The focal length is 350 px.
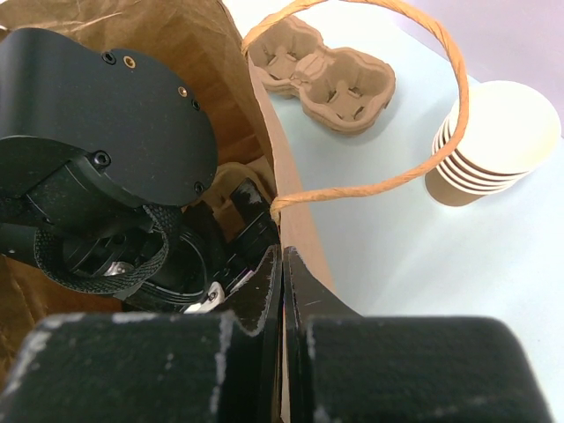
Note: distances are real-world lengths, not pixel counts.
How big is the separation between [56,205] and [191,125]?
60 millimetres

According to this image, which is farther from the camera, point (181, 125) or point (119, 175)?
point (181, 125)

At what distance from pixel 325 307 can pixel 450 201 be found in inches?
14.27

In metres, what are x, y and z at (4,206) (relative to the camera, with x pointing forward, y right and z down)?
(0.132, -0.109, -0.003)

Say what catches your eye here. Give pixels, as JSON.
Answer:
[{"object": "twine handle", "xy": [389, 183]}]

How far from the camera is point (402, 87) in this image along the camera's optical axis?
47.9 cm

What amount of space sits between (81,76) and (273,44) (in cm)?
43.0

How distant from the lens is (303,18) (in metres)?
0.542

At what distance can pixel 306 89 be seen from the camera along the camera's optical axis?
437 mm

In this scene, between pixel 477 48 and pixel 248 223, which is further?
pixel 477 48

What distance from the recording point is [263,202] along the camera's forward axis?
22.7 centimetres

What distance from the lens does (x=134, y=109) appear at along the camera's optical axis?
124mm

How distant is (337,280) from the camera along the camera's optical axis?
1.368ft

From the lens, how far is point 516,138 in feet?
0.958

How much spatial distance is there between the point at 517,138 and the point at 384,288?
207 millimetres

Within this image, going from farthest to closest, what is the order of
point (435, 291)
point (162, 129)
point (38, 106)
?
point (435, 291)
point (162, 129)
point (38, 106)

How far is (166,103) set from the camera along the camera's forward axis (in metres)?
0.136

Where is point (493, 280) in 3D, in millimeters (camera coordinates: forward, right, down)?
(390, 237, 76)
